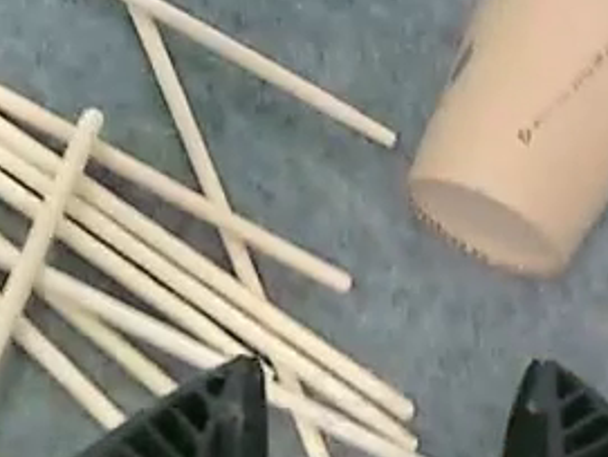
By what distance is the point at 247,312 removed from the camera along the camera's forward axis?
0.945 feet

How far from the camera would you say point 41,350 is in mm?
271

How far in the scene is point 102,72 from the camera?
303 millimetres

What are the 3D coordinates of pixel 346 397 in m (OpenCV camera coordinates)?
(0.012, 0.048, 0.286)

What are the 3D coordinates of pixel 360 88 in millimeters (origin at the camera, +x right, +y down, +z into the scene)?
(18, -45, 326)

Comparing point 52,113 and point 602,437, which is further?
point 52,113

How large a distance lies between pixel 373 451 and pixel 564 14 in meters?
0.14

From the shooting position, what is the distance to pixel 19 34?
0.30 m

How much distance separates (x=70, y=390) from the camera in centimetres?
27.2

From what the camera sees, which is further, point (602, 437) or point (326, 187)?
point (326, 187)

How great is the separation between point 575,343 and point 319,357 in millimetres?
90

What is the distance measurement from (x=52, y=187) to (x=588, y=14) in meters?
0.16

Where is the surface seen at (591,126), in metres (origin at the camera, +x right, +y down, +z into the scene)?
(0.080, -0.028, 0.278)

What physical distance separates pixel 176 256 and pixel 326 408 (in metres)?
0.06

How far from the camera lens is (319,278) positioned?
0.964 feet

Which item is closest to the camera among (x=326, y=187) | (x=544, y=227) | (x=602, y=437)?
(x=602, y=437)

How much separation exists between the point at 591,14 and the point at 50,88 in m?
0.16

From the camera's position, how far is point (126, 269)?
282 mm

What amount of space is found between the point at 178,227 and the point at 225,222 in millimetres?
14

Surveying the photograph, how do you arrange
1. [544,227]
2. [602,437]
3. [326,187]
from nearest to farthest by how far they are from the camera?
[602,437], [544,227], [326,187]

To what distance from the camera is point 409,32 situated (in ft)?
1.11

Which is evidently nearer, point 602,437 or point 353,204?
point 602,437

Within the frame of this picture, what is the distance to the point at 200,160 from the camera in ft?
0.98
